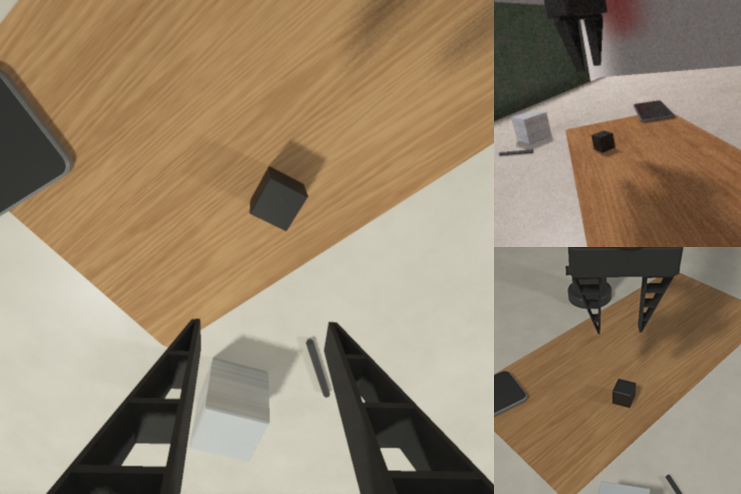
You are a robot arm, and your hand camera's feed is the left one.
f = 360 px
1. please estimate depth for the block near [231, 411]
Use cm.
29.4 centimetres
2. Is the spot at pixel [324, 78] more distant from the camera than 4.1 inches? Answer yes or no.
yes
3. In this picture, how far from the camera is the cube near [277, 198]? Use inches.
9.3 inches
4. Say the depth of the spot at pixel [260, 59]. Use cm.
22.4 centimetres
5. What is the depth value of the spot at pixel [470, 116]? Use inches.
9.3 inches
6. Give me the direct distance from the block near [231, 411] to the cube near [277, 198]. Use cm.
17.8 centimetres
